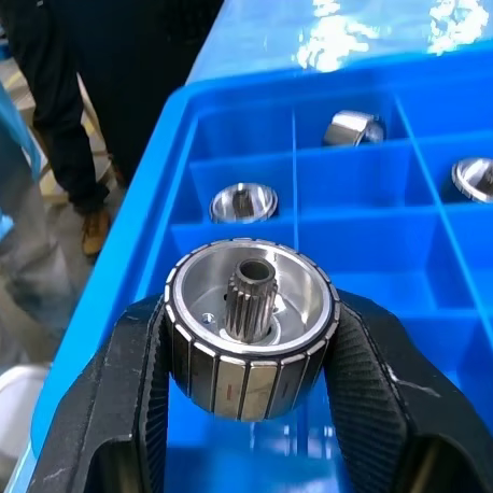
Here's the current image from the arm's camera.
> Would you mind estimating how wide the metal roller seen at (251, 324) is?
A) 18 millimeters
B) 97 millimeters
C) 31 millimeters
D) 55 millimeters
C)
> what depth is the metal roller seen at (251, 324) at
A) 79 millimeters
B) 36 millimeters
A)
